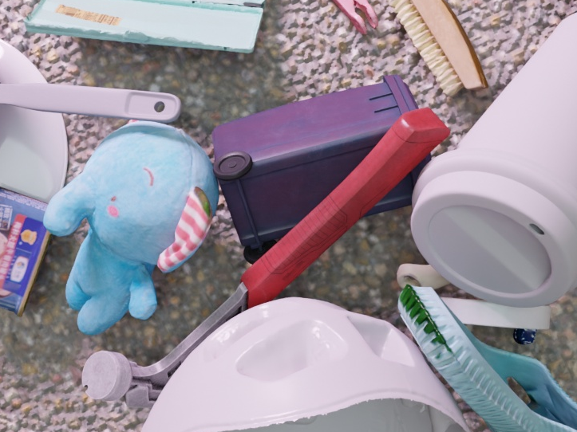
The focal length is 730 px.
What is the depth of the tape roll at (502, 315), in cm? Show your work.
Endpoints: (441, 299), (550, 309)
Physical span ≈ 8.7 cm
Span in the image = √((550 - 441)² + (309 - 299)²) = 109 px
Depth = focal length × physical span / span in the image = 730 × 8.7 / 109 = 58.3 cm
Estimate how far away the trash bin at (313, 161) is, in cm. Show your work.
Endpoints: (215, 176), (416, 103)
Physical span ≈ 16.8 cm
Span in the image = √((416 - 215)² + (176 - 103)²) = 214 px
Depth = focal length × physical span / span in the image = 730 × 16.8 / 214 = 57.3 cm
